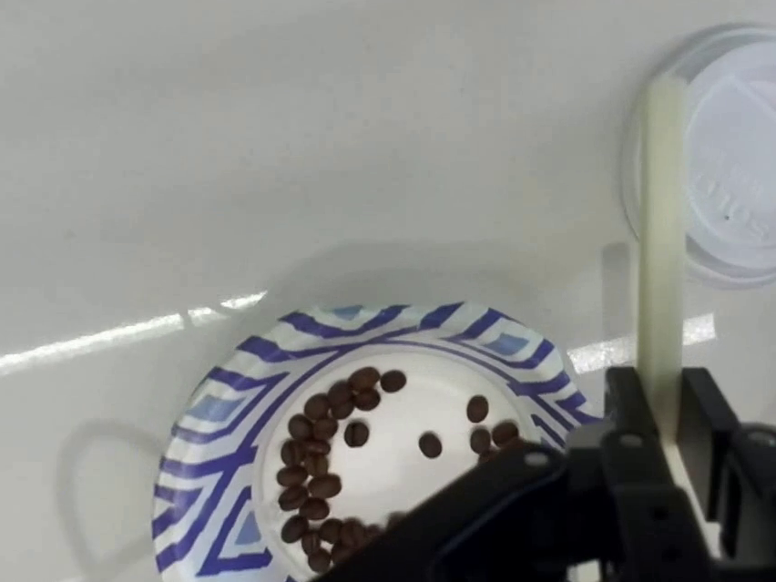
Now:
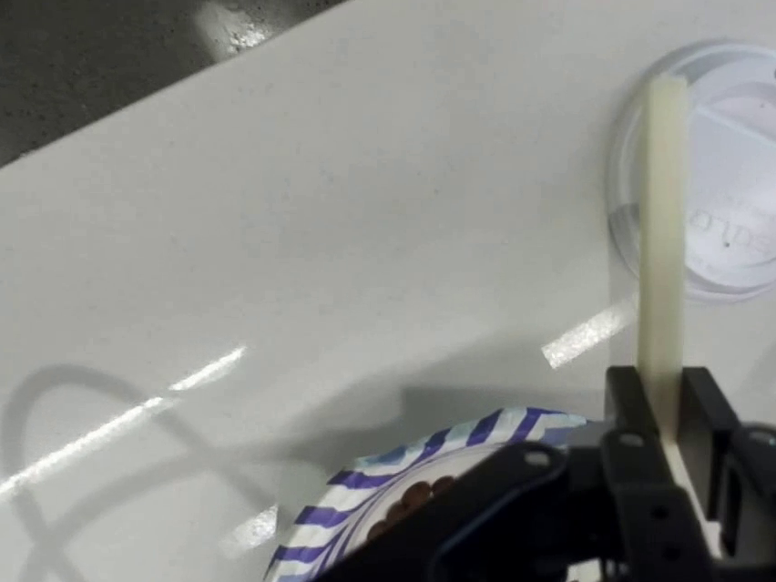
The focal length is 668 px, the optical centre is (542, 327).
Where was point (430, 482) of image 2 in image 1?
[383, 370]
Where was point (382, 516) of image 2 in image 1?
[328, 388]
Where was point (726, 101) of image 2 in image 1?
[760, 79]
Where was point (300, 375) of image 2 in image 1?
[289, 228]
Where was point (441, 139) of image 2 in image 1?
[482, 43]
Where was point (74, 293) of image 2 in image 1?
[103, 84]
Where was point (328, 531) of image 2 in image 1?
[269, 365]
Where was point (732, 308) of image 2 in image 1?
[720, 292]
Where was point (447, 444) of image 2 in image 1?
[405, 316]
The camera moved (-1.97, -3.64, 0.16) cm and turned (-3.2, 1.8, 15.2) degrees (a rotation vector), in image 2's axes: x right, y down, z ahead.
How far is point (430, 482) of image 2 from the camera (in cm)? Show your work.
Match in image 1: (383, 370)
Lens distortion: small
Without the rotation = (383, 370) rotated by (3.2, -1.8, -15.2) degrees = (374, 376)
Disparity in y = 376 − 482 = -106 px
Pixels from centre = 376 − 327 = 49 px
Depth = (focal length × move down − pixels from centre × move ahead) ÷ disparity = (668 × (-3.64) − 49 × 0.16) ÷ (-106) = (-2431.52 − 7.84) ÷ (-106) = -2439.36 ÷ (-106) = 23.0 cm
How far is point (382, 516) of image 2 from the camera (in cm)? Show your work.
Match in image 1: (328, 388)
Lens distortion: small
Without the rotation = (328, 388) rotated by (3.2, -1.8, -15.2) degrees = (325, 408)
Disparity in y = 408 − 516 = -108 px
Pixels from centre = 408 − 327 = 81 px
Depth = (focal length × move down − pixels from centre × move ahead) ÷ disparity = (668 × (-3.64) − 81 × 0.16) ÷ (-108) = (-2431.52 − 12.96) ÷ (-108) = -2444.48 ÷ (-108) = 22.6 cm
